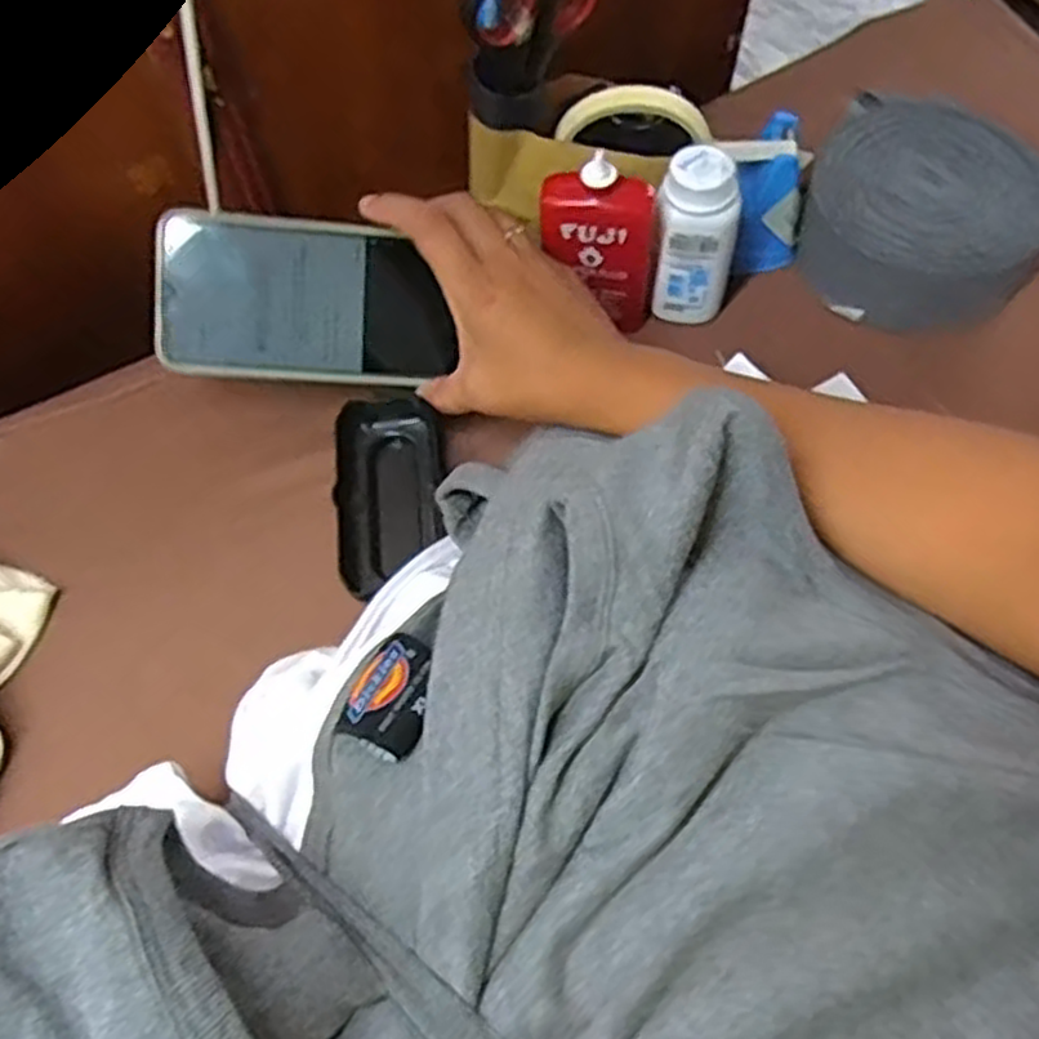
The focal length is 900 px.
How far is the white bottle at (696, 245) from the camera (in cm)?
49.2
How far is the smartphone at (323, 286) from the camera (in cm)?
46.7
